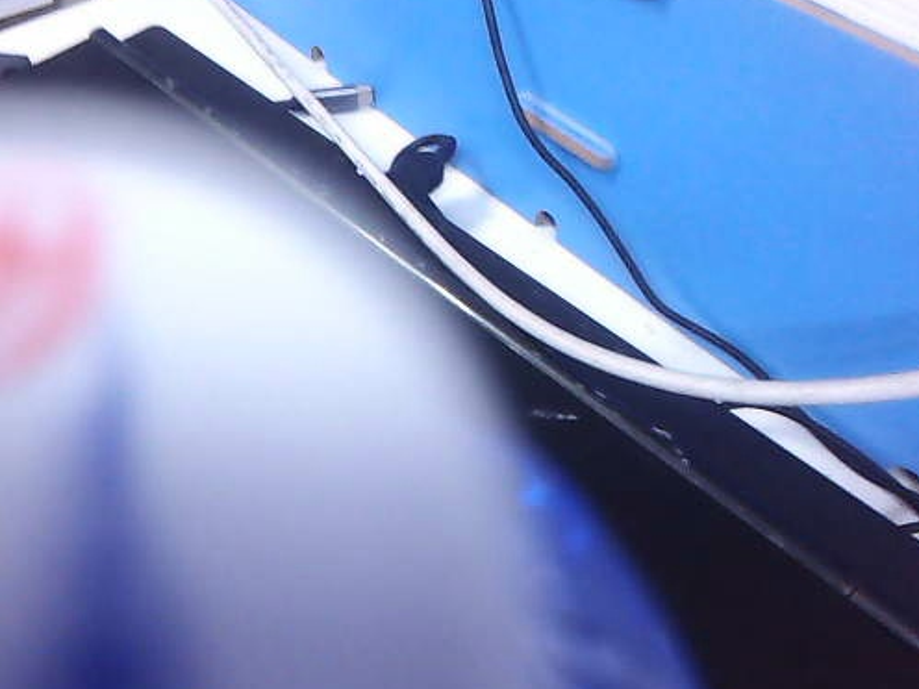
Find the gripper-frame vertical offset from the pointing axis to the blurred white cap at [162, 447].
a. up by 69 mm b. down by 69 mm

b

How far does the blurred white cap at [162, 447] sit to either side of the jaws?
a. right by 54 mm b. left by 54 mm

b

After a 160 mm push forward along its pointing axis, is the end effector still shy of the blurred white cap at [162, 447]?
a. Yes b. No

b

